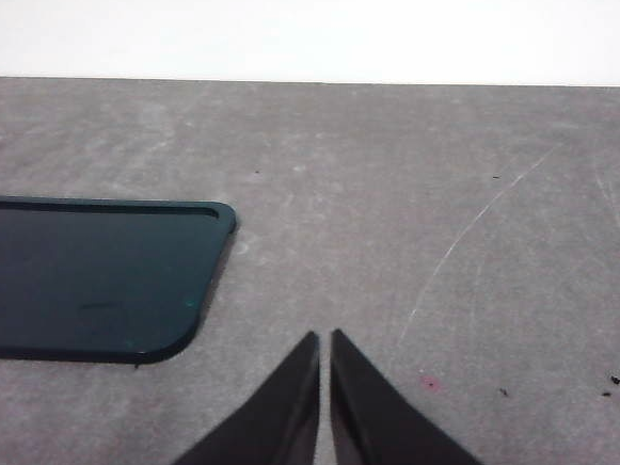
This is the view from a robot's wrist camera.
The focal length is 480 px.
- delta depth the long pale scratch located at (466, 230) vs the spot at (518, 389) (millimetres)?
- approximately 124 mm
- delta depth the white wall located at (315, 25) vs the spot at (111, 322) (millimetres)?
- approximately 356 mm
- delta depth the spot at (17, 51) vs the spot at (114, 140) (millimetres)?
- approximately 174 mm
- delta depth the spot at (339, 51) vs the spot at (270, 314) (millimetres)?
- approximately 361 mm
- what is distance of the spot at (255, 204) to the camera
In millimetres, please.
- approximately 407 mm
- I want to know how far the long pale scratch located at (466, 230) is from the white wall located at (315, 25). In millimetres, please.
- approximately 404 mm
